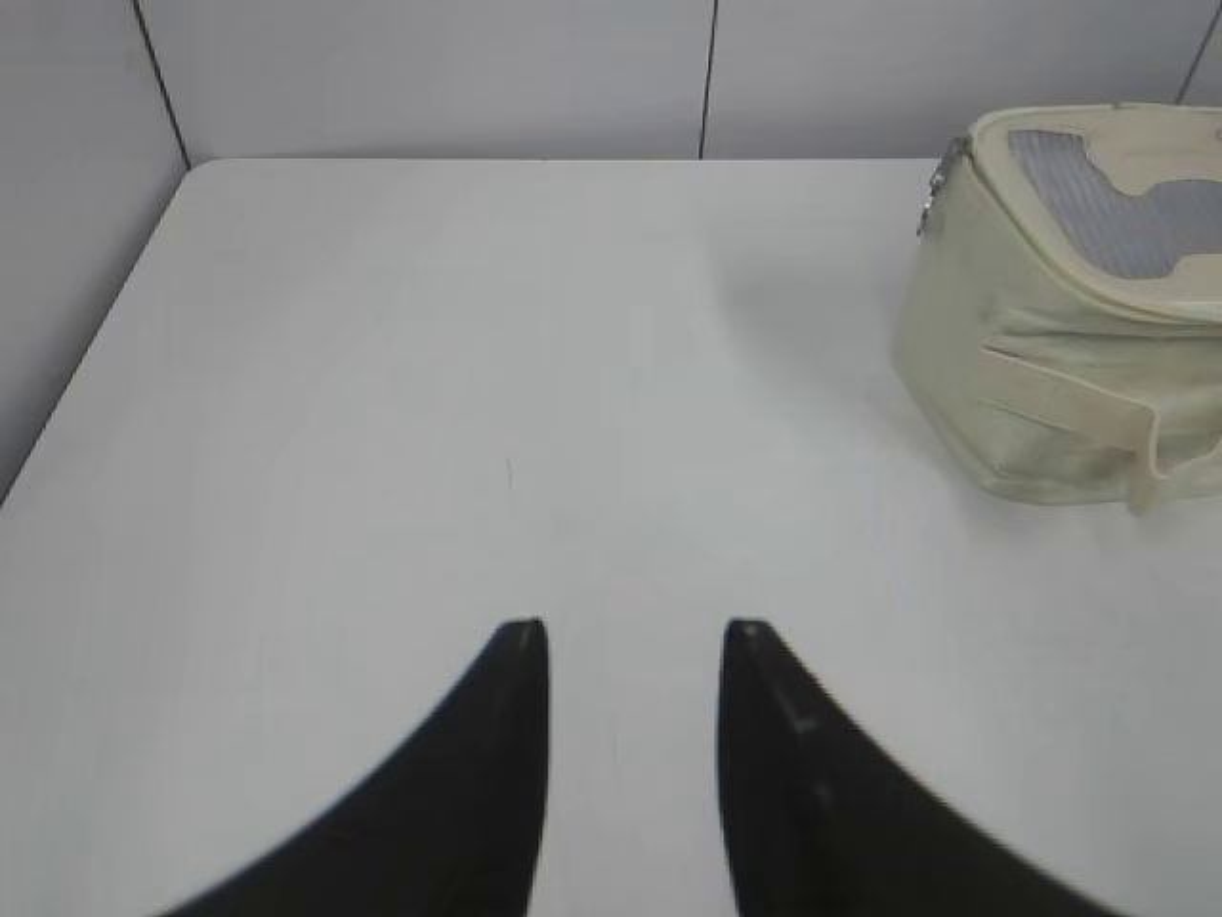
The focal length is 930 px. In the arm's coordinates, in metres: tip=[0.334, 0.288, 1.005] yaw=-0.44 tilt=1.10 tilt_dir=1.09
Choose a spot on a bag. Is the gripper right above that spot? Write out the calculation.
Bag: at (1070, 363)
Where the gripper would land: below the picture
Offset right in the picture: about 0.165 m
Offset up in the picture: about 0.185 m
Picture right, in the arm's axes = (cos(yaw), sin(yaw)) = (cos(-0.44), sin(-0.44)) = (0.905, -0.426)
Picture up, in the arm's axes = (-sin(yaw), cos(yaw)) = (0.426, 0.905)
Move = offset right * picture right + offset up * picture up = 0.165 * (0.905, -0.426) + 0.185 * (0.426, 0.905) = (0.228, 0.097) m
Target = tip + move = (0.334, 0.288) + (0.228, 0.097) = (0.562, 0.385) m
Distance to move = sqrt(0.228^2 + 0.097^2) = 0.248 m
Lined up (within 0.02 m)? 0.248 >= 0.02, so no
